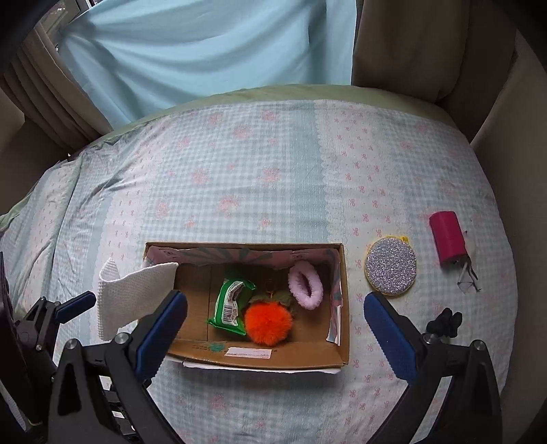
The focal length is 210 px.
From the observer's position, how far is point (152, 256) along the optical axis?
0.319 meters

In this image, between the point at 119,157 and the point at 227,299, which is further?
the point at 119,157

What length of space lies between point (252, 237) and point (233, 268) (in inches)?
2.73

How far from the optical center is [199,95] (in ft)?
2.599

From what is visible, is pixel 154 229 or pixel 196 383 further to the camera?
pixel 154 229

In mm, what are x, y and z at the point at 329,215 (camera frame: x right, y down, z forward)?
(108, -36, 396)

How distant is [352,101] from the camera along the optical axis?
490mm

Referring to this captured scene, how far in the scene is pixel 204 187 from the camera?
454 millimetres

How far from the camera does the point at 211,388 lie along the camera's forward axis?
30.5cm

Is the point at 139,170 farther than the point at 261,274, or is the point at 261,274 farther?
the point at 139,170

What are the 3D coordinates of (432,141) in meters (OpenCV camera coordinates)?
(0.445, -0.259, 0.421)

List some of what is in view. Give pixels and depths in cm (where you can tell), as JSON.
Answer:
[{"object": "orange pompom", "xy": [268, 323], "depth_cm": 28.8}, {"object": "green packet", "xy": [232, 304], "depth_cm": 31.8}, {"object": "white textured cloth", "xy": [130, 297], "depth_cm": 20.1}, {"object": "light blue curtain", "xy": [205, 51]}, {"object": "cardboard box", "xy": [344, 307], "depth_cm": 25.0}, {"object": "pink scrunchie", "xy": [305, 285], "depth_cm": 32.4}]

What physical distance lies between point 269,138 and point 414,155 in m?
0.371

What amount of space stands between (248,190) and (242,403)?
1.409 ft

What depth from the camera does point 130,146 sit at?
1.857 feet

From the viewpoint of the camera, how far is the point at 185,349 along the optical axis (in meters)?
0.267

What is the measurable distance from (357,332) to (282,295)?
151 mm

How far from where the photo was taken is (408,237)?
0.359m
